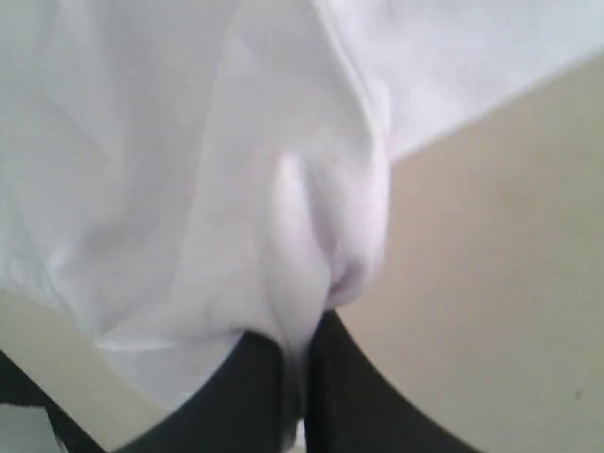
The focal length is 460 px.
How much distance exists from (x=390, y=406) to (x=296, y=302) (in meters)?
0.043

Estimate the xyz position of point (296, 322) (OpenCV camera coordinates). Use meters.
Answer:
(-0.001, 0.026, 0.103)

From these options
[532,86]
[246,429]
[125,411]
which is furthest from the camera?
[125,411]

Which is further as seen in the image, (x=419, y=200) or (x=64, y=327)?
(x=64, y=327)

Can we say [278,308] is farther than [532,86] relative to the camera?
No

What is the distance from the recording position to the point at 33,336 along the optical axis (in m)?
0.286

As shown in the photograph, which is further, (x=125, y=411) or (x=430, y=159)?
(x=125, y=411)

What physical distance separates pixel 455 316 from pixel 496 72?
0.266ft

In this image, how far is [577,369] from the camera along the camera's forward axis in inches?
5.77

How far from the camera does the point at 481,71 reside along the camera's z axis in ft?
0.461

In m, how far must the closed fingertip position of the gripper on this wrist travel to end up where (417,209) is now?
0.064

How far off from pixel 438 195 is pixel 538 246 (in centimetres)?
3.3

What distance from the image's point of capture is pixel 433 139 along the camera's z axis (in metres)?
0.152

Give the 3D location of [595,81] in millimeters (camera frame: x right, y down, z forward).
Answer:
(81, -34, 128)

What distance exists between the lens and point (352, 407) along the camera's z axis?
0.071m

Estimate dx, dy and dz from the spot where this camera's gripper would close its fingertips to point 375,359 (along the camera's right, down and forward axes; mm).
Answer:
(29, 27, 59)

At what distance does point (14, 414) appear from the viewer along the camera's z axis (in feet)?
1.239

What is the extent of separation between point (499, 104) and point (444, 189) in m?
0.031

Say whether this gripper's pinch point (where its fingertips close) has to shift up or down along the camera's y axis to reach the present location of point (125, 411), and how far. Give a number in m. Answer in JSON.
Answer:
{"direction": "down", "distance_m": 0.081}

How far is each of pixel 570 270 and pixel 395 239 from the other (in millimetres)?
54

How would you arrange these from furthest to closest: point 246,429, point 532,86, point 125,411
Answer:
point 125,411, point 532,86, point 246,429

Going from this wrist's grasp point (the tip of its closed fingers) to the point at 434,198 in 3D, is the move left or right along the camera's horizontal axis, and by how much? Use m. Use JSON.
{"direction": "right", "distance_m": 0.045}

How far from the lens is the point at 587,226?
0.137m

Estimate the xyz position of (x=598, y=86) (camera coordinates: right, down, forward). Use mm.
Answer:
(82, -33, 128)

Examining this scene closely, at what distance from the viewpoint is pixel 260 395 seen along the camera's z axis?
0.073m

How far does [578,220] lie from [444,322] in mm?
54

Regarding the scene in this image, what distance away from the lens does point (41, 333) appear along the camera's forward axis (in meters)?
0.281
